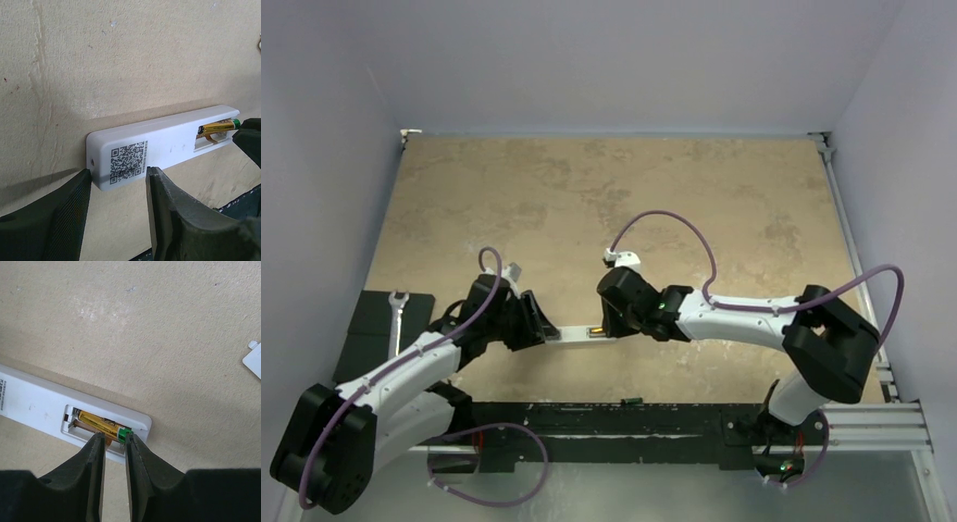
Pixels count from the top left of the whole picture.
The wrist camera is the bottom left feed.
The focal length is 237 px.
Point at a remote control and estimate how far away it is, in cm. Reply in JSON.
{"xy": [30, 402], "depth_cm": 17.8}
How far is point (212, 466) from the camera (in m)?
0.17
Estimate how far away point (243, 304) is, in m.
0.15
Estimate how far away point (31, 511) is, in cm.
3.8
